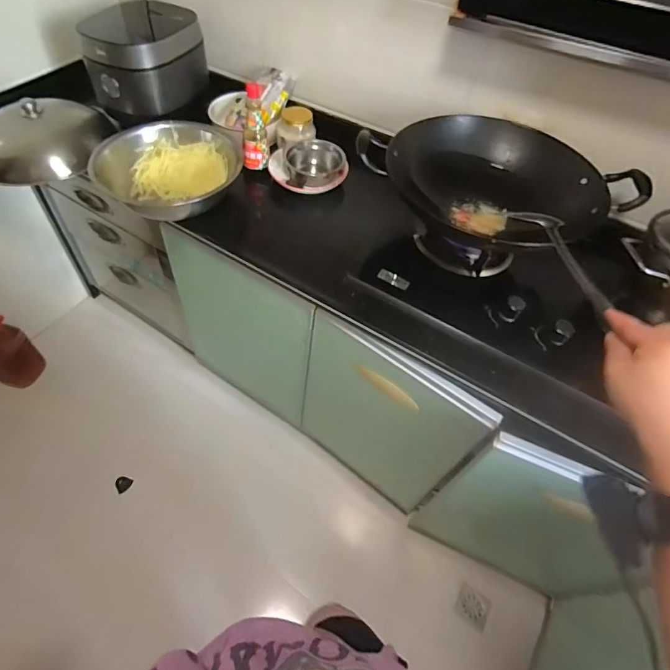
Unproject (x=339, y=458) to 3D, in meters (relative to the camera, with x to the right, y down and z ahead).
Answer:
(0.007, 0.394, 1.399)

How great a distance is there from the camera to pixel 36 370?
5.011ft

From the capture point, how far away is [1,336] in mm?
1359

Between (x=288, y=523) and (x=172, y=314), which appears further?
(x=172, y=314)

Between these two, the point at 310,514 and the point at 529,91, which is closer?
the point at 529,91

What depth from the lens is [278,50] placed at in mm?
1239

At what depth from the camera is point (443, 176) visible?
0.958 m

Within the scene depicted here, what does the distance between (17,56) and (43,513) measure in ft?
5.011

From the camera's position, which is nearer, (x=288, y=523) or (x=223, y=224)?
(x=223, y=224)

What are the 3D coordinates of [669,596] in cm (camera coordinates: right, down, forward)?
(25.9, 20.4, 36.8)

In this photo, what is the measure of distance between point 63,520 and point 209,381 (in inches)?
24.39

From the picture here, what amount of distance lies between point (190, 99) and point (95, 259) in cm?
78.6

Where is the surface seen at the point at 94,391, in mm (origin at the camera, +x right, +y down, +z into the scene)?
(-919, 216, 1563)

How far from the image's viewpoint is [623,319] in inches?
18.17

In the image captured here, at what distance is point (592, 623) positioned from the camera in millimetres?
910

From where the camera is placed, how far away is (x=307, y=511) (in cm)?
133.7

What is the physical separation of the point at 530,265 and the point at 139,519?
4.392 feet

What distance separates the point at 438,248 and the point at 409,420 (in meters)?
0.570

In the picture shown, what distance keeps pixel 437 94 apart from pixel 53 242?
5.358ft

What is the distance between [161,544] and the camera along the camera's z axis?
1.236 meters

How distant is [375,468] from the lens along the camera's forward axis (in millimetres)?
1385

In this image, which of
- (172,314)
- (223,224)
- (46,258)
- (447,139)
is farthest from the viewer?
(46,258)

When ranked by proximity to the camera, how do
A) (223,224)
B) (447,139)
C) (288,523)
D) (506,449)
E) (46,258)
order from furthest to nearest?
(46,258), (288,523), (223,224), (447,139), (506,449)
